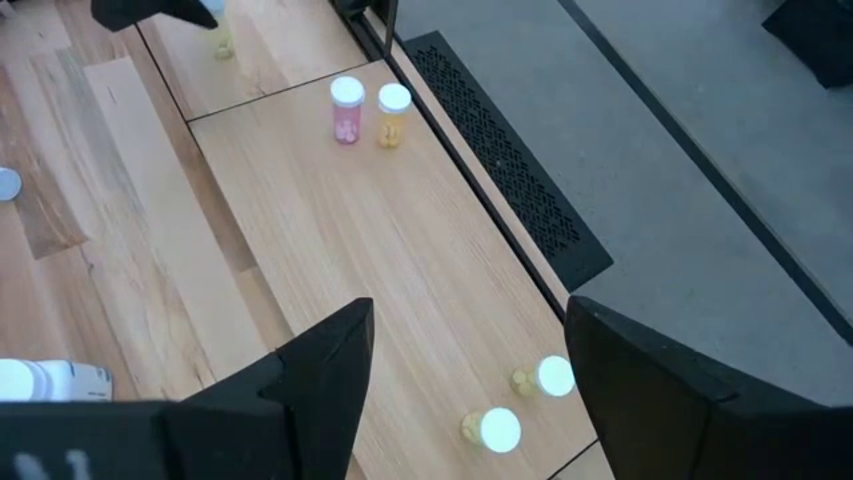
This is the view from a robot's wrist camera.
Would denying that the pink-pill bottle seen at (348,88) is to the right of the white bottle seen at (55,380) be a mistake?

Yes.

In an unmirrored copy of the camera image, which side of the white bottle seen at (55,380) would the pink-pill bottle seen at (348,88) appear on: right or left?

Right.

